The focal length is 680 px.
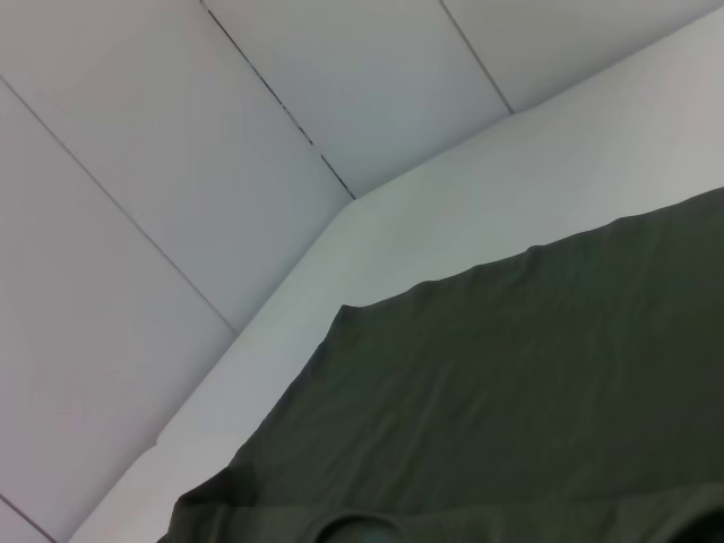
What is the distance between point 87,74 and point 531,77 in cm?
65.3

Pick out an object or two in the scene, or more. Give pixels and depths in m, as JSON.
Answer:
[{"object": "shirt", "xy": [532, 396], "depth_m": 0.454}, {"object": "pale panelled wall", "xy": [171, 136], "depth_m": 1.104}]

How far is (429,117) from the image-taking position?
3.736 ft

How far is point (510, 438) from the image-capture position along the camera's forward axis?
433 millimetres

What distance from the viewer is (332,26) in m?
1.113

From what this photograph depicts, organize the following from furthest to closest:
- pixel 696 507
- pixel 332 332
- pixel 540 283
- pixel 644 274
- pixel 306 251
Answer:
pixel 306 251
pixel 332 332
pixel 540 283
pixel 644 274
pixel 696 507

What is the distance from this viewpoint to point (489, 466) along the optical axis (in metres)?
0.425

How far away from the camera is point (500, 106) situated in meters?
1.061

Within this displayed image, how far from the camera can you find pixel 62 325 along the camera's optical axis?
3.022 feet

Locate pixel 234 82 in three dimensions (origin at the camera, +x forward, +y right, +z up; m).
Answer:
(1.220, -0.236, 0.341)

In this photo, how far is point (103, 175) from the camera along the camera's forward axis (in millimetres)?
1006

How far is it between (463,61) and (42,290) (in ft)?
2.230

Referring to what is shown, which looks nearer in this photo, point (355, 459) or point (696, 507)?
point (696, 507)

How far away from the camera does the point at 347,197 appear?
136.4 centimetres

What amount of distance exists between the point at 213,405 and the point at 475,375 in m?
0.491

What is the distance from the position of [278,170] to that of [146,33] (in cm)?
30.9

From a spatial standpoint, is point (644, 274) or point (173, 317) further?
point (173, 317)

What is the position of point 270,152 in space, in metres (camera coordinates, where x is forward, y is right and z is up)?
(1.245, -0.177, 0.222)
